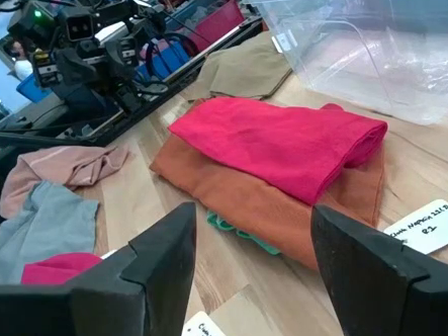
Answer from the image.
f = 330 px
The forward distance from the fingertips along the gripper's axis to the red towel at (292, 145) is 19 cm.
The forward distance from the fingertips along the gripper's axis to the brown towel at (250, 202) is 15 cm.
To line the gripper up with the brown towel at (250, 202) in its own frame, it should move 1 cm to the right and 8 cm down.
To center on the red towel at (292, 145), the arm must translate right.
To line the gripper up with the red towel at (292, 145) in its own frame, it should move 5 cm to the right and 4 cm down.
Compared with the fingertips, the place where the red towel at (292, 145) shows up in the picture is higher.
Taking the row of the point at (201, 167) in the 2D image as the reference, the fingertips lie below it.
